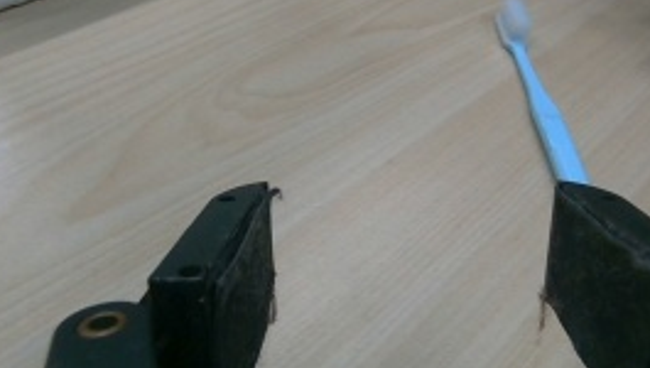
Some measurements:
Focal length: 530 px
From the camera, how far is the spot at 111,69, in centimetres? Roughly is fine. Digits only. 24
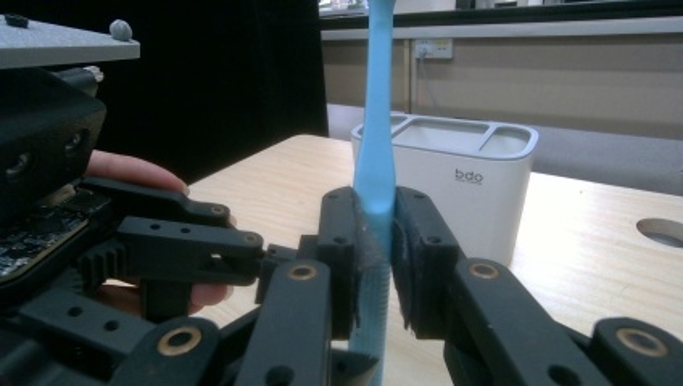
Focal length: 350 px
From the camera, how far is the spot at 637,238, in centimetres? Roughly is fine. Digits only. 32
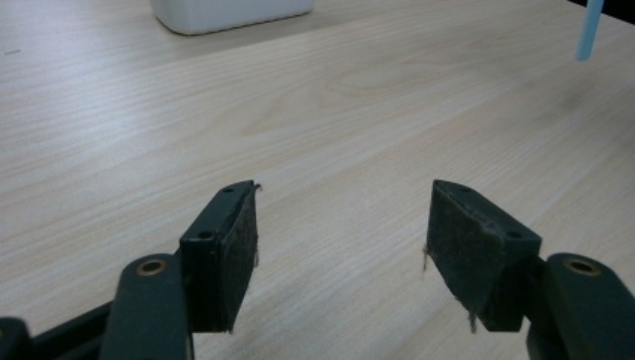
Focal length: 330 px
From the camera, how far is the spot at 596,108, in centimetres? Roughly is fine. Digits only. 26
